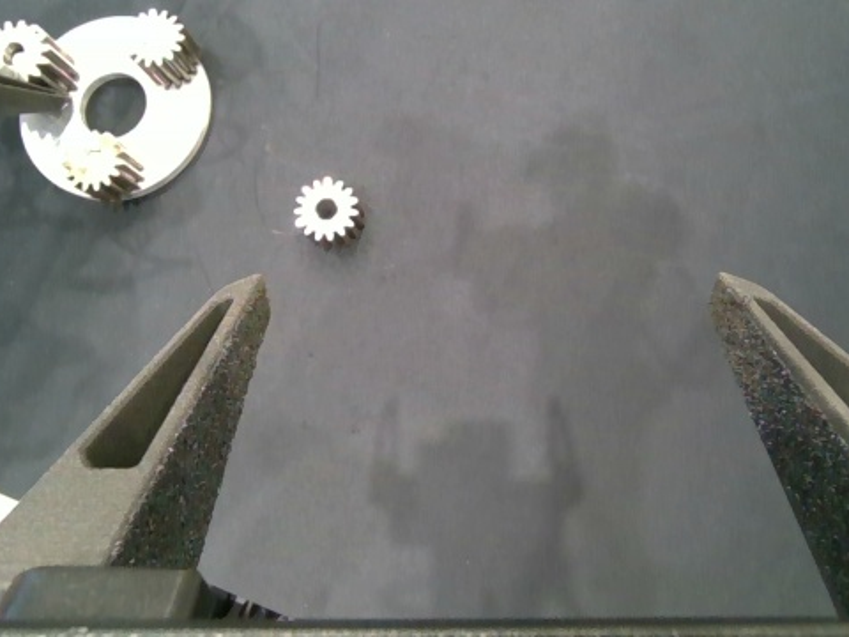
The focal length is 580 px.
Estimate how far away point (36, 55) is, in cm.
37.7
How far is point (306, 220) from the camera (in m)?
0.373
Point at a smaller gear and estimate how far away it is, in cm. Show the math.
Location: (103, 168)
Edges: (74, 141), (128, 195)
Size in the image = √((128 - 74)² + (195 - 141)²) = 76 px
Physical size ≈ 5.4 cm
Distance = focal length · physical size / size in the image = 580 · 5.4 / 76 = 41.2 cm
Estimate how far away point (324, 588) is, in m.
0.364
